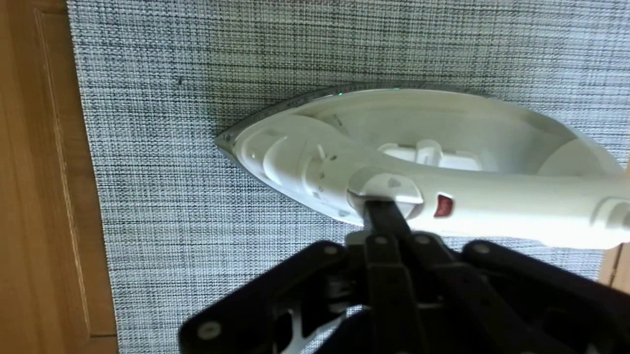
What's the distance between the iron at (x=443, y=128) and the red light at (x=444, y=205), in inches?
3.7

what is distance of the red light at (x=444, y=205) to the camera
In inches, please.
6.8

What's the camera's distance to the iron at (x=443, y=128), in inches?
9.8

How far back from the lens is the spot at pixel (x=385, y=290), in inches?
3.7

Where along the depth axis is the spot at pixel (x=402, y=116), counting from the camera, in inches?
9.8

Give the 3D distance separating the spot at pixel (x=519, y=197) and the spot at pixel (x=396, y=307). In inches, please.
4.8

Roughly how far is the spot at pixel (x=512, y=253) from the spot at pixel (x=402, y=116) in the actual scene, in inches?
5.8

